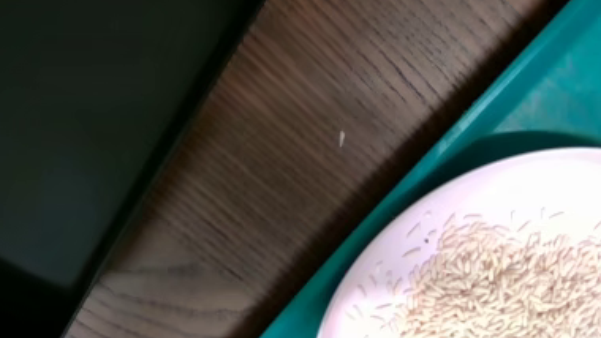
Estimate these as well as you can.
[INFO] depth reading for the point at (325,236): 0.200 metres
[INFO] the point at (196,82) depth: 0.187 metres
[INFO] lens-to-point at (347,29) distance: 0.183 metres
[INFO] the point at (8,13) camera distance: 0.182 metres
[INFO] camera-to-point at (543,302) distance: 0.192 metres
